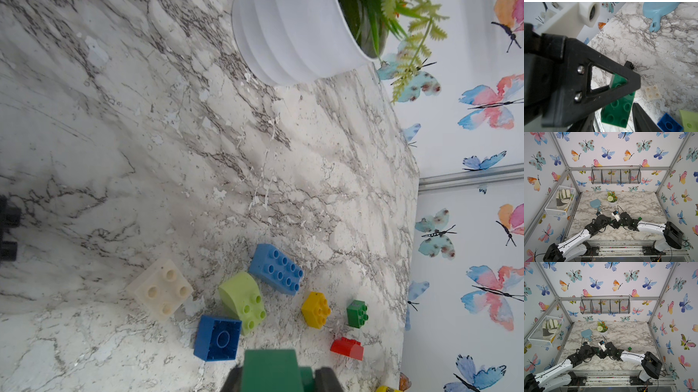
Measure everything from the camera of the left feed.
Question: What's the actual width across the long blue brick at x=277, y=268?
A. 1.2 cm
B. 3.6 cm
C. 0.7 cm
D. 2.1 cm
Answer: B

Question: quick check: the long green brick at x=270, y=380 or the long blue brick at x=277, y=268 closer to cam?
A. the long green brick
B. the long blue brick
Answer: A

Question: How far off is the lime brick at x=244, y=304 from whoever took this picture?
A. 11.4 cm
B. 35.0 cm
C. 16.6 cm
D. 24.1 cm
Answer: D

